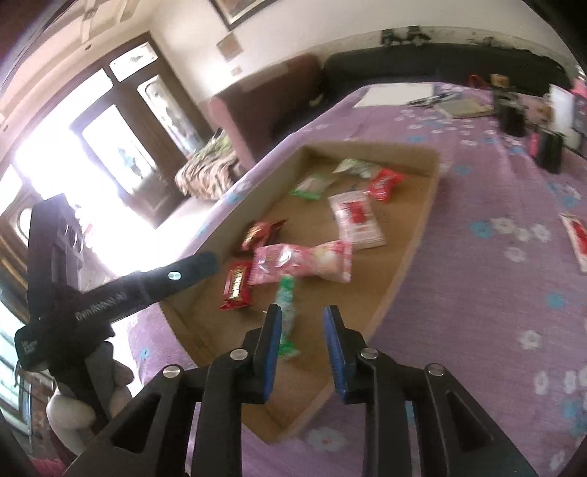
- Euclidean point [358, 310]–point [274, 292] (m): 0.081
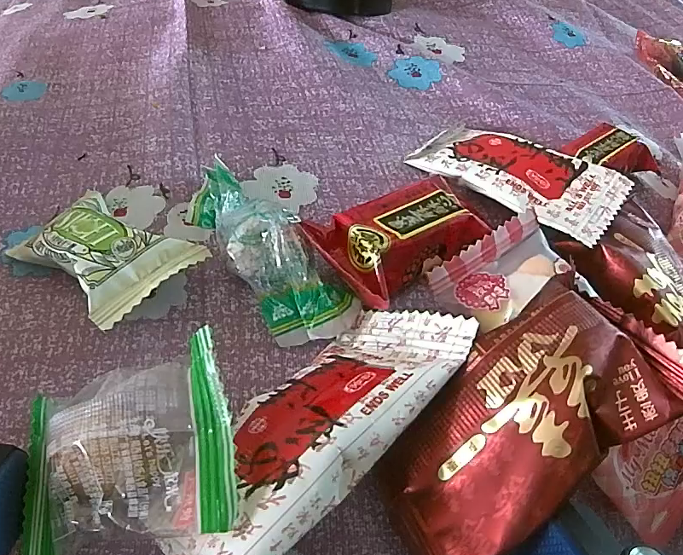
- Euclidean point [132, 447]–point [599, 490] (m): 0.109
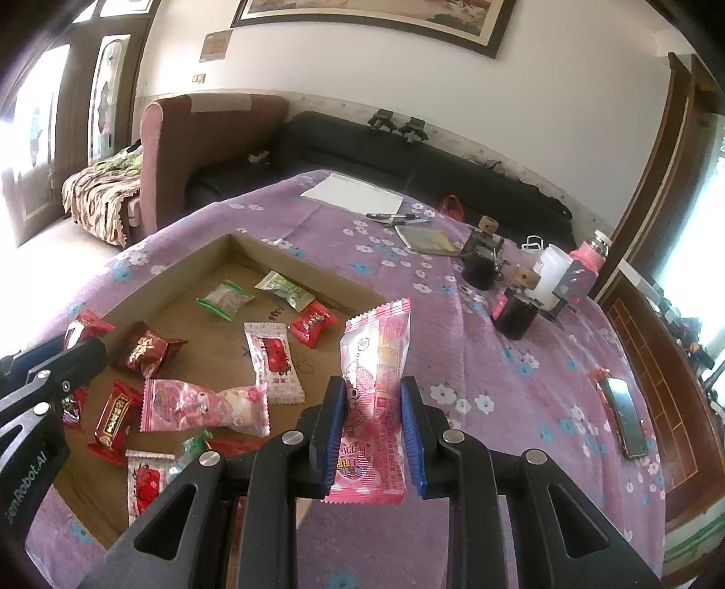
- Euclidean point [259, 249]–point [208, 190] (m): 1.070
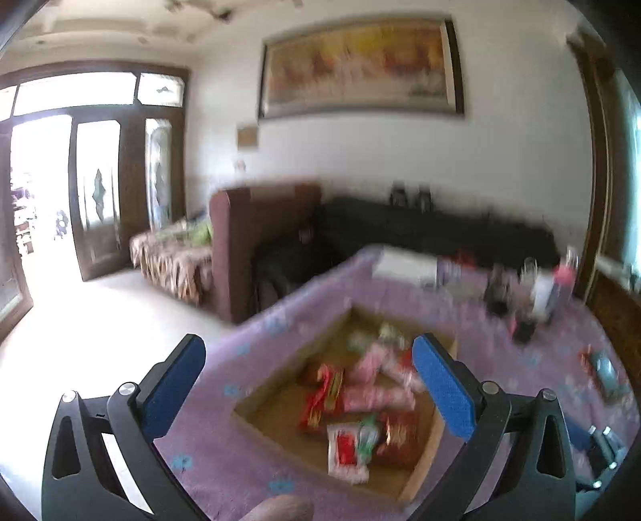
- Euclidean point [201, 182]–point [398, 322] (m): 3.082
